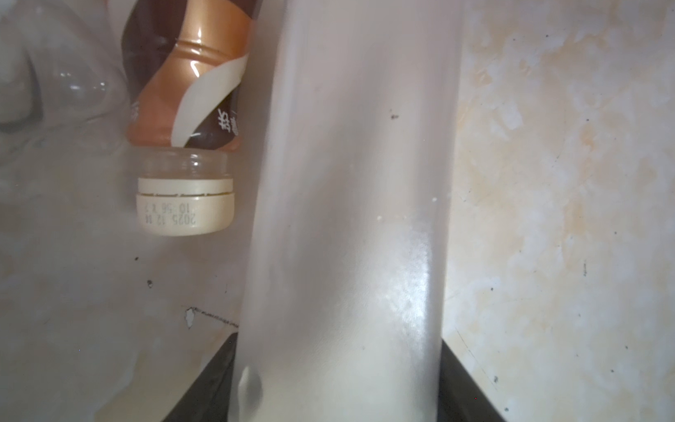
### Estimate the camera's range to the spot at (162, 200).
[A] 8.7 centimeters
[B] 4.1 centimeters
A

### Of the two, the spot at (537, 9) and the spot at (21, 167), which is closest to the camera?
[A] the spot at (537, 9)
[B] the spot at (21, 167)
B

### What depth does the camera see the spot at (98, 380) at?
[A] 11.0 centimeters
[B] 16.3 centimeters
A

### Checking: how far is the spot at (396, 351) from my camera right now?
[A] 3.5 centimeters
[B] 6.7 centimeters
B

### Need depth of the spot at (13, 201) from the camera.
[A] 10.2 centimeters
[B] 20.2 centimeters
A

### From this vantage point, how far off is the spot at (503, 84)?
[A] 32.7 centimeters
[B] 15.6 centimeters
B

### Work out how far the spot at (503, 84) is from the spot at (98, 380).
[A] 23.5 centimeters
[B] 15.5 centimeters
A

